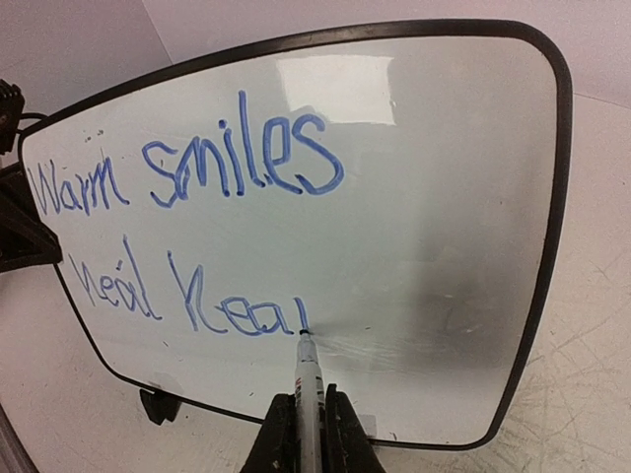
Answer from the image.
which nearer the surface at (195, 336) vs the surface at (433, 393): the surface at (433, 393)
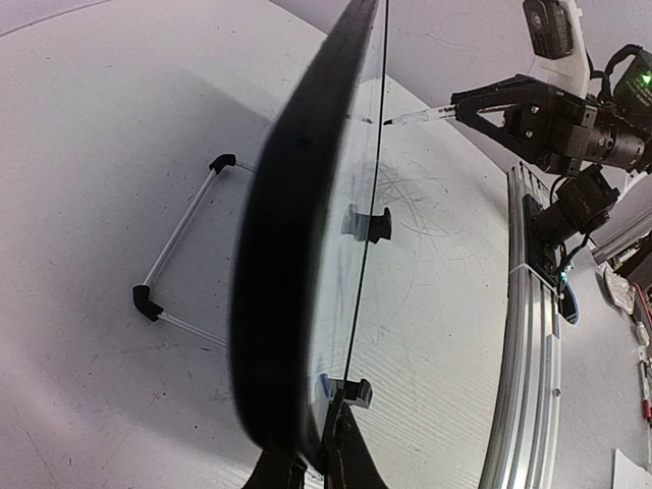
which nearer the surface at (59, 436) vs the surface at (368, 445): the surface at (59, 436)
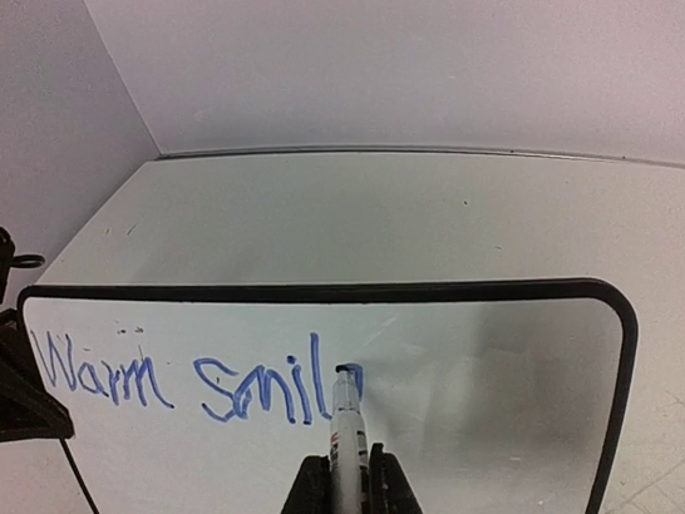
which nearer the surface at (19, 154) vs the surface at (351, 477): the surface at (351, 477)
